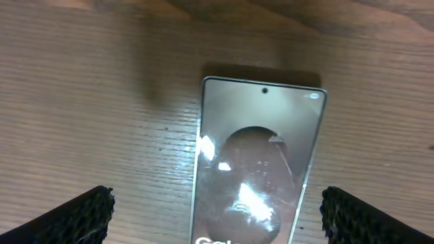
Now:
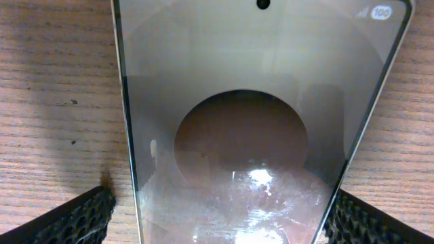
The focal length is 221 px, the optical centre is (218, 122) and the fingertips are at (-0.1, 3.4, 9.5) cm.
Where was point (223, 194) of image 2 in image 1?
[244, 182]
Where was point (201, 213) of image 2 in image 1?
[231, 193]
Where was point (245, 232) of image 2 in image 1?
[256, 208]
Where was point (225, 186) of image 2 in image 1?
[246, 176]
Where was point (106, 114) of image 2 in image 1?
[182, 135]
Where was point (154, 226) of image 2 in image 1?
[201, 203]
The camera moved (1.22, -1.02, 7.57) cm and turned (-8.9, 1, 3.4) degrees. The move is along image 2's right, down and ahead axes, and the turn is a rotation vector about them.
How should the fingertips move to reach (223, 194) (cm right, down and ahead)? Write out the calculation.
Same point in image 1: (244, 182)
Lens distortion: small
Without the rotation = (244, 182) rotated by (8.9, -1, -3.4) degrees = (242, 145)
Disparity in y = 145 - 194 = -49 px
Pixels from centre = 145 - 122 = 23 px
Depth = (focal length * move down - pixels from centre * move ahead) / disparity = (221 * (-1.02) - 23 * 7.57) / (-49) = (-225.42 - 174.11) / (-49) = -399.53 / (-49) = 8.2 cm
Right of the camera = (x - centre x) * depth / focal length = (223 - 218) * 8.2 / 221 = 0.2 cm
Down from the camera = (y - centre y) * depth / focal length = (194 - 122) * 8.2 / 221 = 2.7 cm
From the fingertips = (right, down, depth) - fingertips = (0.2, 2.7, 8.2) - (-0.1, 3.4, 9.5) = (0.3, -0.7, -1.3) cm
Between the fingers? maybe
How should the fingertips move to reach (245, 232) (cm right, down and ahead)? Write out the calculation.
Same point in image 1: (256, 208)
Lens distortion: small
Without the rotation = (256, 208) rotated by (8.9, -1, -3.4) degrees = (254, 168)
Disparity in y = 168 - 232 = -64 px
Pixels from centre = 168 - 122 = 46 px
Depth = (focal length * move down - pixels from centre * move ahead) / disparity = (221 * (-1.02) - 46 * 7.57) / (-64) = (-225.42 - 348.22) / (-64) = -573.64 / (-64) = 9.0 cm
Right of the camera = (x - centre x) * depth / focal length = (245 - 218) * 9.0 / 221 = 1.1 cm
Down from the camera = (y - centre y) * depth / focal length = (232 - 122) * 9.0 / 221 = 4.5 cm
From the fingertips = (right, down, depth) - fingertips = (1.1, 4.5, 9.0) - (-0.1, 3.4, 9.5) = (1.2, 1.1, -0.5) cm
Between the fingers? yes
